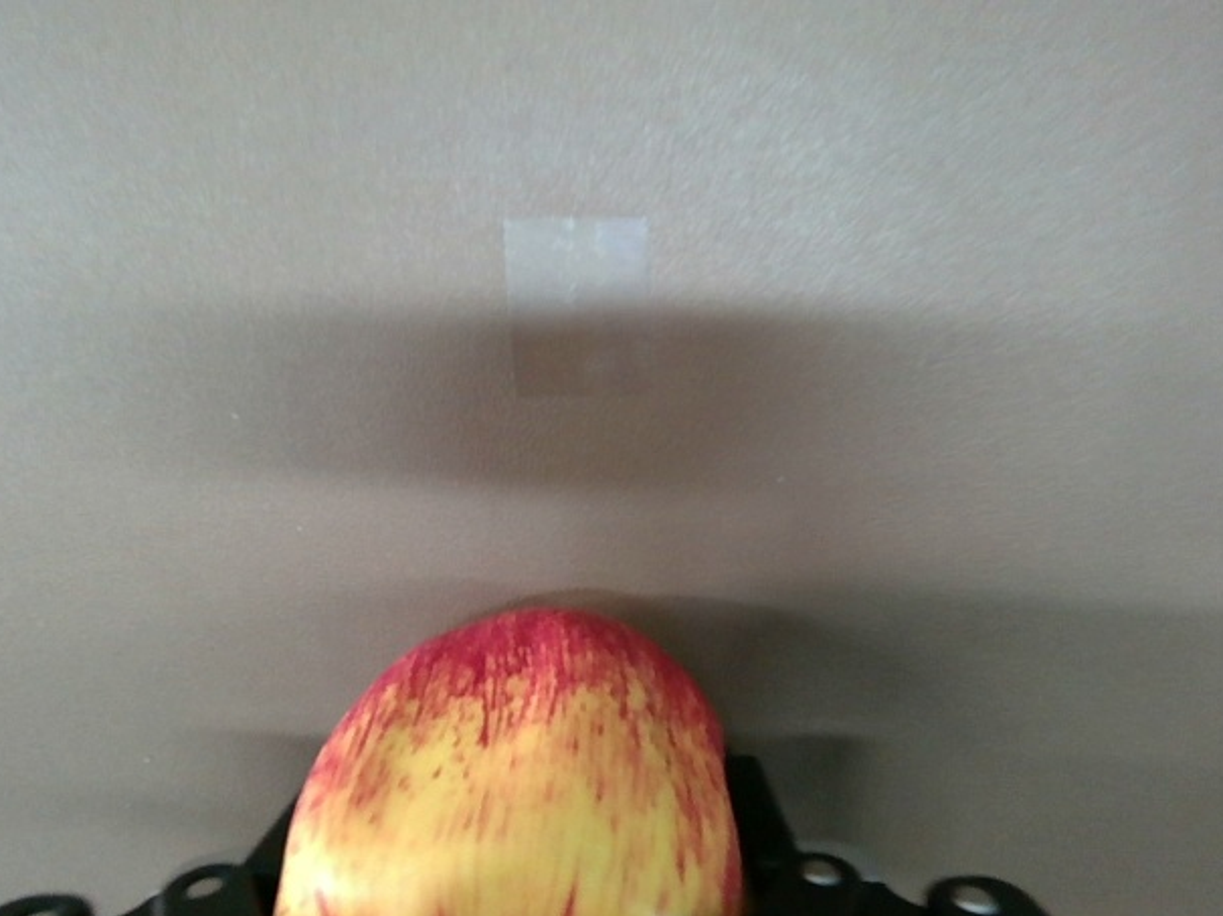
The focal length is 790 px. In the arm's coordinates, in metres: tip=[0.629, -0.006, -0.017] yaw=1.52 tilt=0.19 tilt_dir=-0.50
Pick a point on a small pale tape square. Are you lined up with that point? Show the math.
Small pale tape square: pixel (575, 304)
Where the gripper would land: (543, 790)
Gap right in the picture ≈ 0.010 m
Gap up in the picture ≈ 0.100 m
Picture right, in the arm's axes = (cos(yaw), sin(yaw)) = (cos(1.52), sin(1.52)) = (0.051, 0.999)
Picture up, in the arm's axes = (-sin(yaw), cos(yaw)) = (-0.999, 0.051)
Move = gap right × picture right + gap up × picture up = 0.010 × (0.051, 0.999) + 0.100 × (-0.999, 0.051) = (-0.099, 0.015) m
Goal = tip + move = (0.629, -0.006) + (-0.099, 0.015) = (0.530, 0.009) m
Length of the move = √((-0.099)² + 0.015²) = 0.100 m
Lined up (within 0.02 m)? 0.100 ≥ 0.02, so no
